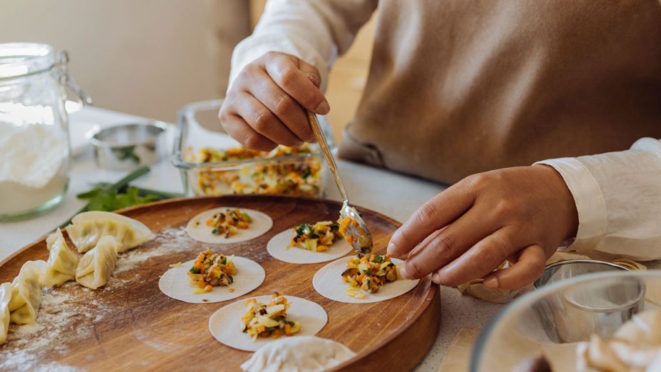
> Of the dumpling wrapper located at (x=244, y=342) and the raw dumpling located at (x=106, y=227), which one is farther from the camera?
the raw dumpling
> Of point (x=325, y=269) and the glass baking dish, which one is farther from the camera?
the glass baking dish
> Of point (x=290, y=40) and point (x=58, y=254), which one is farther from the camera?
point (x=290, y=40)
